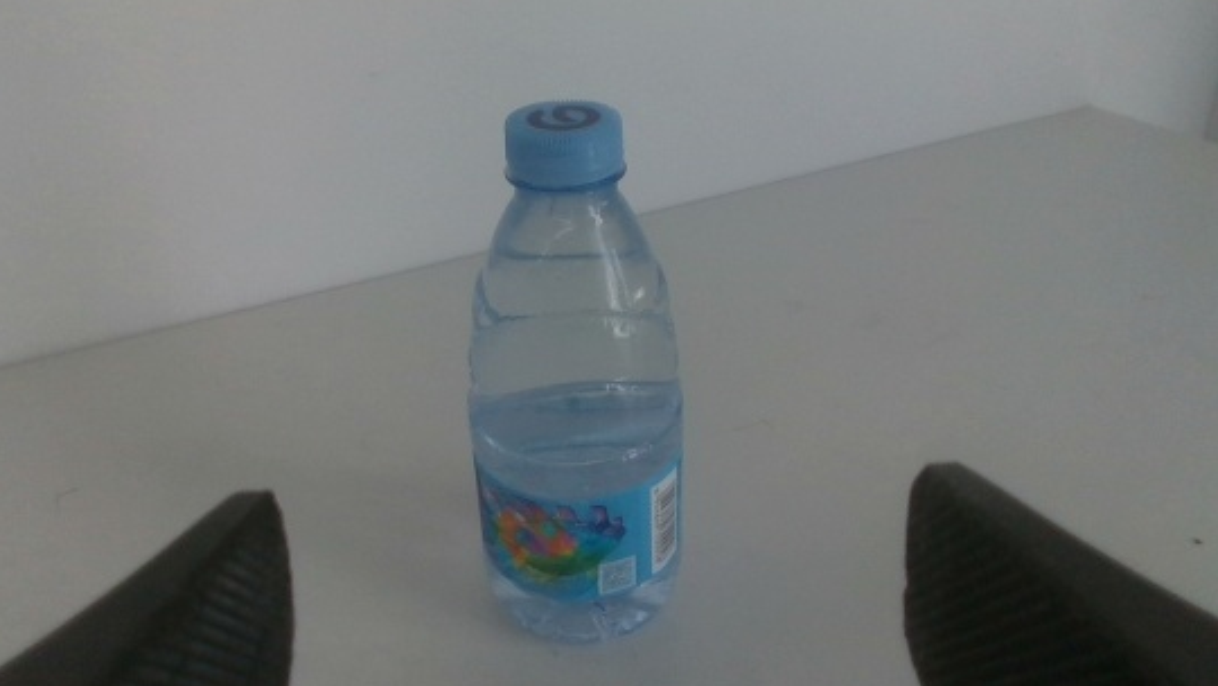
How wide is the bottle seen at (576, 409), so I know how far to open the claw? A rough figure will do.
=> 6 centimeters
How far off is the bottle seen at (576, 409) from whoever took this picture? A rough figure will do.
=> 29 centimeters
